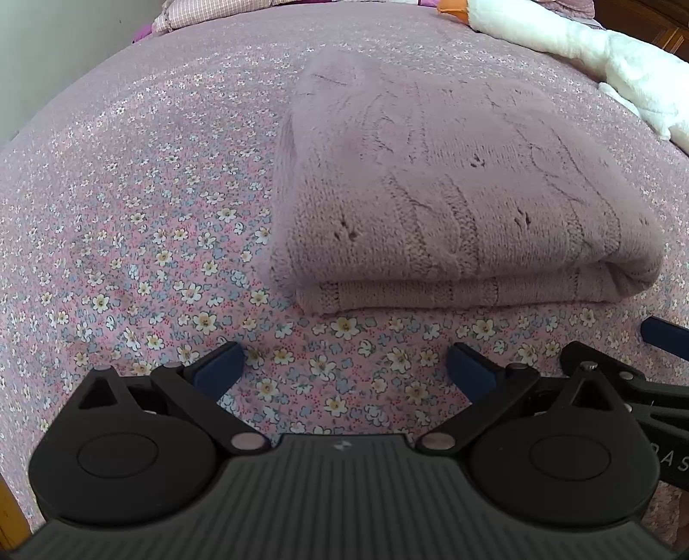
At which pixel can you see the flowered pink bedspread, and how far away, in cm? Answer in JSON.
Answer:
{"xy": [129, 241], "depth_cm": 16.7}

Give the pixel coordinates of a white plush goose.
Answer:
[581,43]

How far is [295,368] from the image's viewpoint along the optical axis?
13.1 centimetres

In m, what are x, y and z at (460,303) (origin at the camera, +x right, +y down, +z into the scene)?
(0.050, 0.014, 0.136)

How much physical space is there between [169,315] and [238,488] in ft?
0.390

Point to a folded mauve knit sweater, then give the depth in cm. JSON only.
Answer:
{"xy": [452, 203], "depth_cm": 11.2}

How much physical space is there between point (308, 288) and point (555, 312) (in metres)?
0.125

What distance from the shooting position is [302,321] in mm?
142

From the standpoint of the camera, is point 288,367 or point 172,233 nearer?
point 288,367

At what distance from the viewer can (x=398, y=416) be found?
12.0 cm

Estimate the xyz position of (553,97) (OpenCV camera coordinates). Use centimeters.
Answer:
(26.0, -21.7, 30.0)

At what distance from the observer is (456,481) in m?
0.048

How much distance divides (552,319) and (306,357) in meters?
0.123

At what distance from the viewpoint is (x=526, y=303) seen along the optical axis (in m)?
0.145

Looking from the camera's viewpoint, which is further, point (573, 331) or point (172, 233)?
point (172, 233)

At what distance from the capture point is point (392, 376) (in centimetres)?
12.8

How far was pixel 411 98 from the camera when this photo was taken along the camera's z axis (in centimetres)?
17.0

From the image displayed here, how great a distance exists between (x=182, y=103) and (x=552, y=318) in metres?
0.369

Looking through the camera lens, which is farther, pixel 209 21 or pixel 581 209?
pixel 209 21

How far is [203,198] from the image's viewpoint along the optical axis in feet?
0.602
